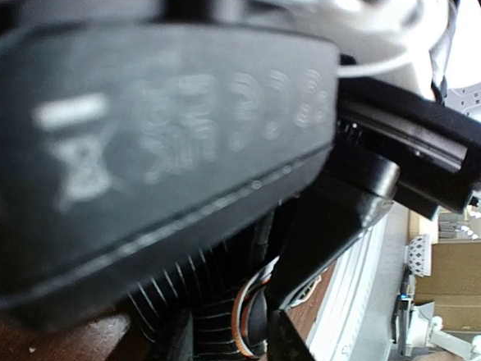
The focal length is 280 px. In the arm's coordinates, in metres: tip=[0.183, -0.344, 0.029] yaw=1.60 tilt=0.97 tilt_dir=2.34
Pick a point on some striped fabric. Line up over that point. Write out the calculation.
Striped fabric: at (203, 305)
Where the gripper would land: (228, 322)
Gap right in the picture ≈ -0.003 m
Gap up in the picture ≈ 0.005 m
Picture right, in the arm's axes = (cos(yaw), sin(yaw)) = (cos(1.60), sin(1.60)) = (-0.029, 1.000)
Picture up, in the arm's axes = (-sin(yaw), cos(yaw)) = (-1.000, -0.029)
Move = gap right × picture right + gap up × picture up = -0.003 × (-0.029, 1.000) + 0.005 × (-1.000, -0.029) = (-0.005, -0.003) m
Goal = tip + move = (0.183, -0.344) + (-0.005, -0.003) = (0.178, -0.347) m
Distance to move = √((-0.005)² + (-0.003)²) = 0.006 m
Already lined up (within 0.02 m)? 0.006 < 0.02, so yes
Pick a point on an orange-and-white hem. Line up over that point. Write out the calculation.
Orange-and-white hem: at (237, 314)
Where the gripper would land: (228, 322)
Gap right in the picture ≈ -0.004 m
Gap up in the picture ≈ 0.006 m
Picture right, in the arm's axes = (cos(yaw), sin(yaw)) = (cos(1.60), sin(1.60)) = (-0.029, 1.000)
Picture up, in the arm's axes = (-sin(yaw), cos(yaw)) = (-1.000, -0.029)
Move = gap right × picture right + gap up × picture up = -0.004 × (-0.029, 1.000) + 0.006 × (-1.000, -0.029) = (-0.006, -0.004) m
Goal = tip + move = (0.183, -0.344) + (-0.006, -0.004) = (0.177, -0.348) m
Distance to move = √((-0.006)² + (-0.004)²) = 0.007 m
Already lined up (within 0.02 m)? 0.007 < 0.02, so yes
